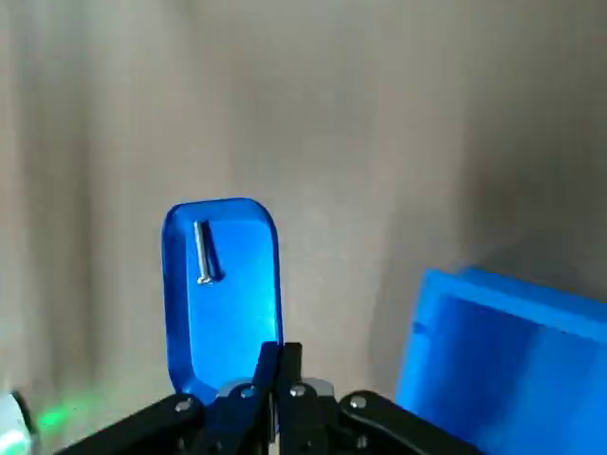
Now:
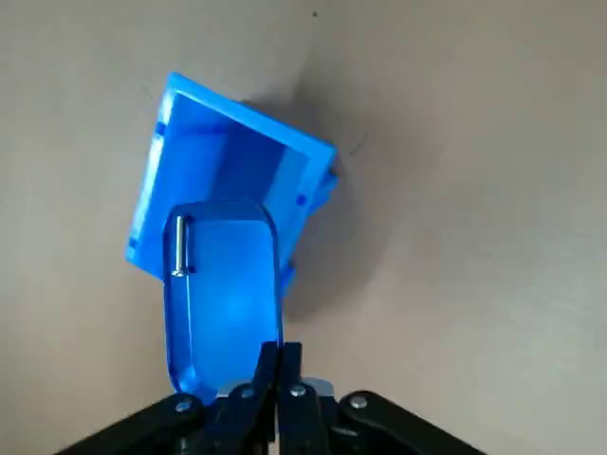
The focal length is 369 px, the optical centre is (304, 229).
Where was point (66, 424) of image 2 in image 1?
out of view
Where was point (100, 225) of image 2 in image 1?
hidden
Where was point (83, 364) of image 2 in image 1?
out of view
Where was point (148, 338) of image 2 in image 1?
out of view
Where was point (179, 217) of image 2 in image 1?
moved
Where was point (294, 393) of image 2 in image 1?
on the gripper
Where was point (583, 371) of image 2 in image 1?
out of view
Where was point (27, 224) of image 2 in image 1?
hidden
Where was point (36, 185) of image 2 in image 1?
hidden
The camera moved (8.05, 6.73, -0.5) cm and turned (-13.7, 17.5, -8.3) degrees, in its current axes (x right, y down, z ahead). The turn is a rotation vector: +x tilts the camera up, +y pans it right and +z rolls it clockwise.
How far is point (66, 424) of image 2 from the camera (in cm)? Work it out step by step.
Same point in image 1: out of view, so can't triangulate
Depth by eye ≈ 49.8 cm
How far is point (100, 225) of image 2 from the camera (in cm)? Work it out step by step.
Same point in image 1: hidden, so can't triangulate
Depth by eye ≈ 38.2 cm
